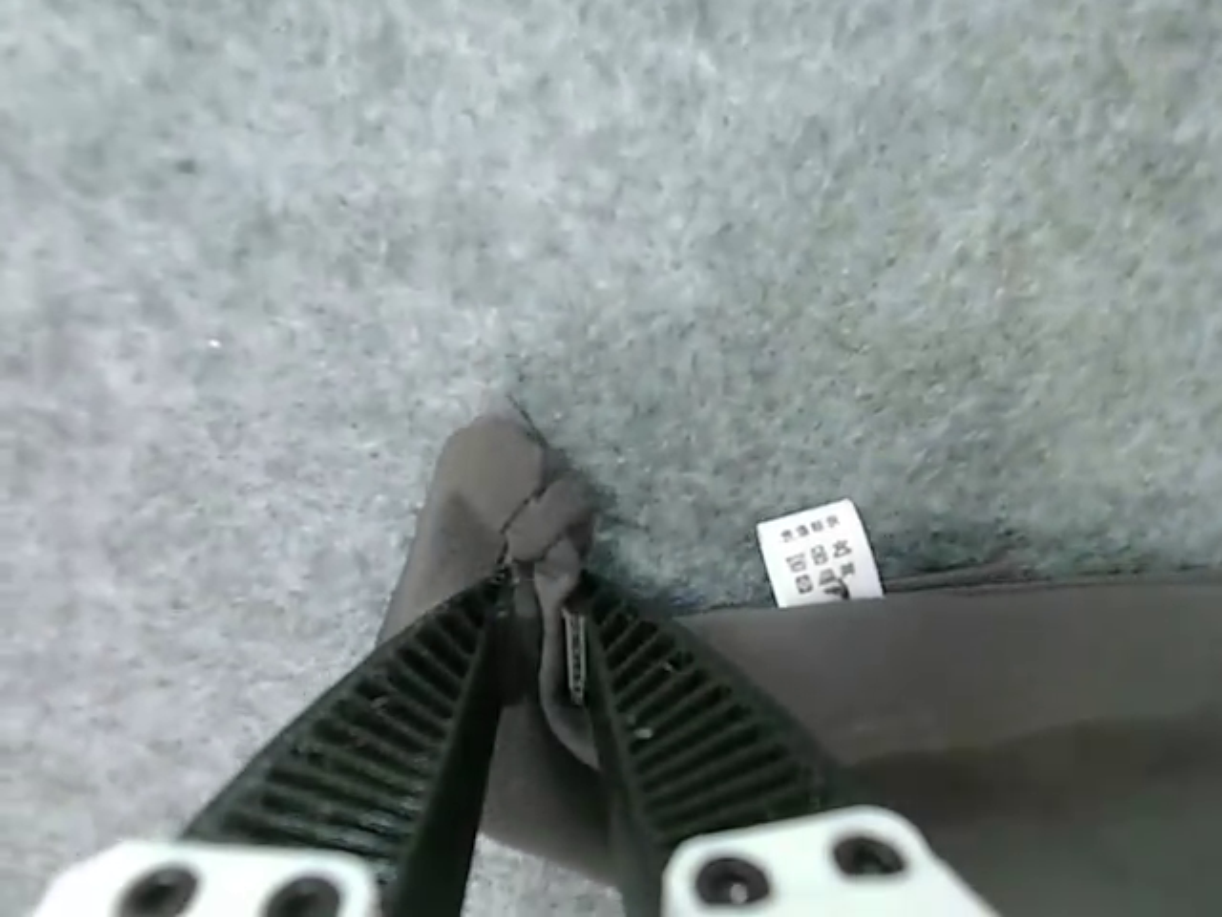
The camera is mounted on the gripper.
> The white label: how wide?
1.6 cm
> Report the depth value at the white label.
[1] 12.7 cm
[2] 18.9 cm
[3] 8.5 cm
[1]
